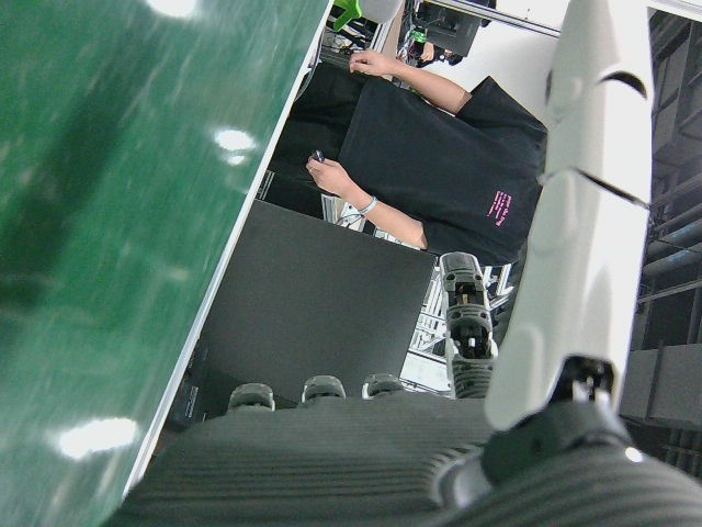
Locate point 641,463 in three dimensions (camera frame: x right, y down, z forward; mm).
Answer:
(35, 24, 61)

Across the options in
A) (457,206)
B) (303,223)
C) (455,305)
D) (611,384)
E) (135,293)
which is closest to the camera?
(611,384)

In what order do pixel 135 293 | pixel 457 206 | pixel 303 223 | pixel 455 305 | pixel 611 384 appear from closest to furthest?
pixel 611 384 → pixel 135 293 → pixel 455 305 → pixel 303 223 → pixel 457 206

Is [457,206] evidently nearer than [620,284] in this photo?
No

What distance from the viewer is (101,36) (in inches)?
3.91

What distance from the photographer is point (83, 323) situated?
0.443 ft

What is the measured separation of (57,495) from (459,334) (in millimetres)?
144

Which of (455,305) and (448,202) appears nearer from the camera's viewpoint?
(455,305)

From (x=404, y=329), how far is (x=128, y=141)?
460 mm

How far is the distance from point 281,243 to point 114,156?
461 mm

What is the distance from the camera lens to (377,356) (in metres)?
0.562

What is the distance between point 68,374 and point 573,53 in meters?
0.140

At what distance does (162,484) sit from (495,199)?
147.7 cm

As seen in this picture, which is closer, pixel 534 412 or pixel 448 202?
pixel 534 412

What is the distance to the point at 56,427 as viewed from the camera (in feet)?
0.461

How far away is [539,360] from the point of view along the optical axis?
71 millimetres

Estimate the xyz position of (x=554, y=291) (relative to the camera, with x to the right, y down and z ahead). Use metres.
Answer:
(0.029, 0.003, 0.072)

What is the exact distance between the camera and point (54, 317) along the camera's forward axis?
119mm

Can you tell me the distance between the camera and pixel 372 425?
3.43 inches

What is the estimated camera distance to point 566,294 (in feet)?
0.233

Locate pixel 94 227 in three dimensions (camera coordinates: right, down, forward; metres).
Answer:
(-0.062, -0.010, 0.122)

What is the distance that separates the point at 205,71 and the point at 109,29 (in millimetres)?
58

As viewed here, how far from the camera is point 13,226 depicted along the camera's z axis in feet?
0.304
